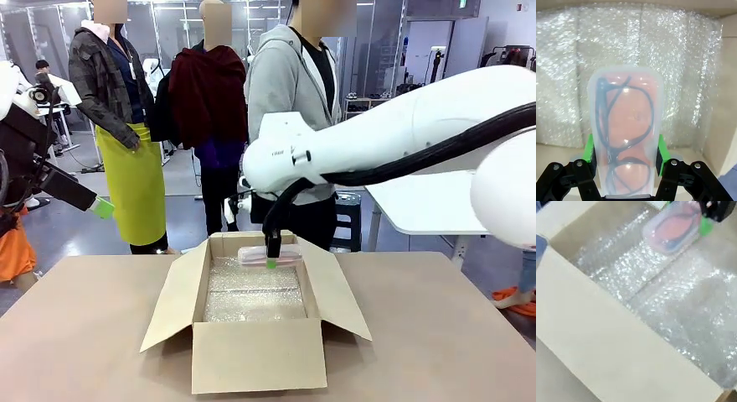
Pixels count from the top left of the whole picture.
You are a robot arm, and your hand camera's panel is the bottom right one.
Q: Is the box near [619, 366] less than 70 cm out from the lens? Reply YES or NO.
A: YES
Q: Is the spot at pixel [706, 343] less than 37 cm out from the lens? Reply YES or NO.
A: NO
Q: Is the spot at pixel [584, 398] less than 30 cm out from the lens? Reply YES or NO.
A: NO
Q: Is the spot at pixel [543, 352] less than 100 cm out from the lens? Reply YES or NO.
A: YES
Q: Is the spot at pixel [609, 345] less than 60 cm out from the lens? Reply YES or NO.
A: YES
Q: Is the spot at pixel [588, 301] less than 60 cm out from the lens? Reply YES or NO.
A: YES
